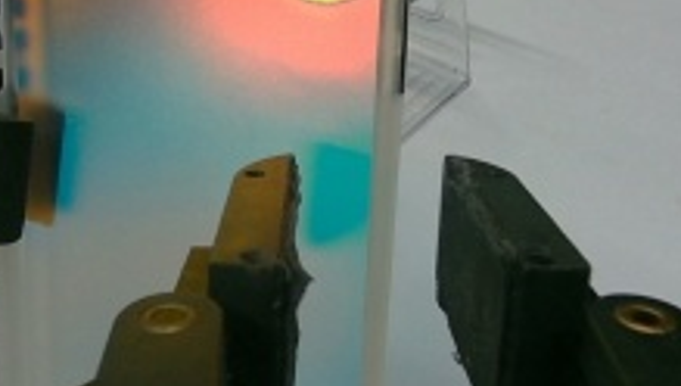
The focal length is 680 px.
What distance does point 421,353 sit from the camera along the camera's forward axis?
0.262m

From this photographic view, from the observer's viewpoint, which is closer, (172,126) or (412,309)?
(172,126)

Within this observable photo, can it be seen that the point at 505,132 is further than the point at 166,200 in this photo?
Yes

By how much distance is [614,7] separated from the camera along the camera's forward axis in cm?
37.9

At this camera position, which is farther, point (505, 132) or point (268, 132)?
point (505, 132)

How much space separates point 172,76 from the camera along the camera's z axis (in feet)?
0.465

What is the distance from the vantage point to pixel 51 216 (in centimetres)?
15.0

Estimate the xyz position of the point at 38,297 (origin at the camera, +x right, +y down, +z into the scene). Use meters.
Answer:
(-0.071, 0.024, 0.156)

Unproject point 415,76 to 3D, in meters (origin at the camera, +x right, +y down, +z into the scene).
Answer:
(0.040, -0.064, 0.368)

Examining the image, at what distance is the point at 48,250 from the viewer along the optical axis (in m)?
0.152

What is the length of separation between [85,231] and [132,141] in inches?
0.95

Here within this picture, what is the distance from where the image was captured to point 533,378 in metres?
0.076

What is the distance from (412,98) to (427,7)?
0.050 m

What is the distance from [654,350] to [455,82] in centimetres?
30.2

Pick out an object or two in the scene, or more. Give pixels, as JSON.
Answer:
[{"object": "case", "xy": [200, 66]}]

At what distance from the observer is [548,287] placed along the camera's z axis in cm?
7.4

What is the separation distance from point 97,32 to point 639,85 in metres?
0.278

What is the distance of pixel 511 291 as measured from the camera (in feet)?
0.243
